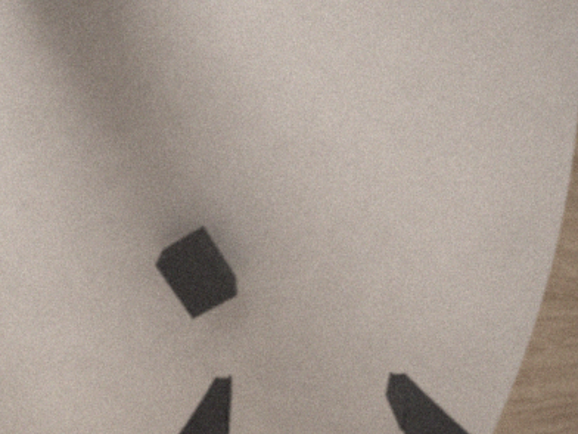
Prompt: Is the block @ (198, 273) further back in the scene than the spot at (462, 260)? Reply YES or NO.
Response: NO

Prompt: What's the depth of the spot at (167, 161) in this frame? I need it in inches.
Response: 9.6 in

Prompt: What depth does the camera see the spot at (407, 282) at? I need it in inches.
Response: 11.1 in

Prompt: Based on this photo, what's the distance between the block @ (198, 273) and the spot at (476, 50)? I need it in inches.
Response: 8.5 in

Prompt: Camera-wise, the spot at (475, 208) or the spot at (211, 2), which is closer?
Response: the spot at (211, 2)

Prompt: what is distance of the spot at (174, 319) to the camera
I need it in inches.
Response: 10.6 in

